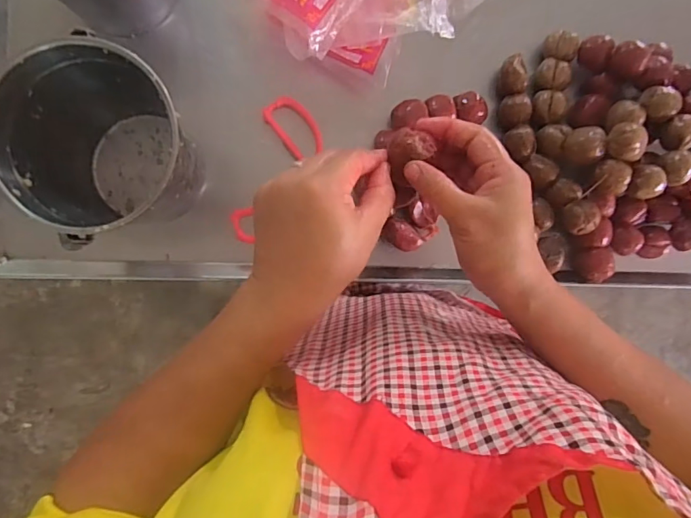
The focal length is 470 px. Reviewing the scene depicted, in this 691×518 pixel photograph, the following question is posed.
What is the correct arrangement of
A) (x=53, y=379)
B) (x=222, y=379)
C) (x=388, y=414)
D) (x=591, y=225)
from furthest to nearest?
1. (x=53, y=379)
2. (x=591, y=225)
3. (x=222, y=379)
4. (x=388, y=414)

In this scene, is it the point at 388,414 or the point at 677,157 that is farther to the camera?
the point at 677,157

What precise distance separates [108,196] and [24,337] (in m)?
0.997

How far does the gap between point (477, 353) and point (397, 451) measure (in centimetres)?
10.9

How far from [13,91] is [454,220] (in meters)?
0.325

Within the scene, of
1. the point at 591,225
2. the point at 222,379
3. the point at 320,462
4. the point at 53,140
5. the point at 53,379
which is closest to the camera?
the point at 320,462

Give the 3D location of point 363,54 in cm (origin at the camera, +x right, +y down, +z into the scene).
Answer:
(1.7, -19.4, 44.7)

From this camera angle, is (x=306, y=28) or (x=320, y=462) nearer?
(x=320, y=462)

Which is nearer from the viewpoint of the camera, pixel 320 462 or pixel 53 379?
pixel 320 462

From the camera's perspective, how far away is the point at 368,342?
323 mm

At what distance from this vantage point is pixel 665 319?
4.156ft

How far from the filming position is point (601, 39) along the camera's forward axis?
463 mm

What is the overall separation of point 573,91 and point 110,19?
460 millimetres

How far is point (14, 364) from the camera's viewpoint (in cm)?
122.7

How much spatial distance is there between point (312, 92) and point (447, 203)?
252 mm

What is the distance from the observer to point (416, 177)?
0.309m

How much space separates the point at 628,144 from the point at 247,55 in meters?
0.375

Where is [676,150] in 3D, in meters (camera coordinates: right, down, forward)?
(0.323, -0.105, 0.447)

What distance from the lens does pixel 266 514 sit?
194 millimetres

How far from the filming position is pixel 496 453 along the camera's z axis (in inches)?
8.60

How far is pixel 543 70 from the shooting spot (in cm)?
47.0

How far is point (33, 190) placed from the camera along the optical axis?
0.364 meters

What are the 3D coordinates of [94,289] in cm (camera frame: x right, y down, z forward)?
(-62.9, 7.6, 120.7)
